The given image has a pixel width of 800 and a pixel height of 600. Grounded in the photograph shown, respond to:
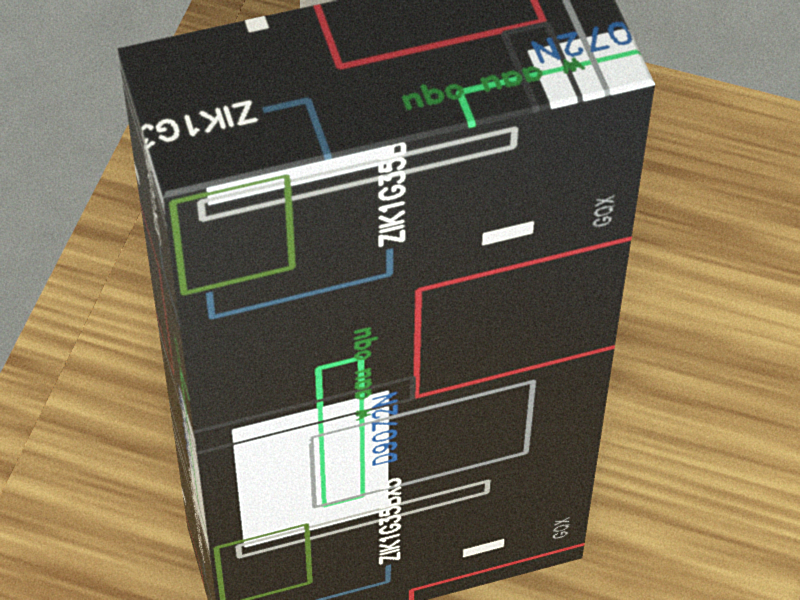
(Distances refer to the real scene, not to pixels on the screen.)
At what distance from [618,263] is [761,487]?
0.144 metres

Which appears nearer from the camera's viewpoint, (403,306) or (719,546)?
(403,306)

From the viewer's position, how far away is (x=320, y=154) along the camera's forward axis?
1.373 feet

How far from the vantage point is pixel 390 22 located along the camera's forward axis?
437mm

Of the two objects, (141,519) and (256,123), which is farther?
(141,519)

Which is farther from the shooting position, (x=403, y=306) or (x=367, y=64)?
(x=403, y=306)

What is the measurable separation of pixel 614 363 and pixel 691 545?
0.194 ft

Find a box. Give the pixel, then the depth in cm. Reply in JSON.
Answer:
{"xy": [388, 284], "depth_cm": 45.8}

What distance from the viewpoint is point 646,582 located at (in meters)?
0.583

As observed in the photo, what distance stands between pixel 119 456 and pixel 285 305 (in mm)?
164

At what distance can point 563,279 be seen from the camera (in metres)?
0.476

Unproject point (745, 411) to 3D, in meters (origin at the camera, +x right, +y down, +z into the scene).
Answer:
(0.094, 0.030, 0.613)

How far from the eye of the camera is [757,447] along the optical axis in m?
0.607

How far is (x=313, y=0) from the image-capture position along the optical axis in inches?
21.15

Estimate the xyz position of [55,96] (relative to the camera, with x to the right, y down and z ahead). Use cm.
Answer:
(-34.9, -20.6, 228.5)

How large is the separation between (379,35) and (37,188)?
5.967ft

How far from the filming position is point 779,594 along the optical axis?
0.582 meters

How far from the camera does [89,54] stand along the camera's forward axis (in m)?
2.317
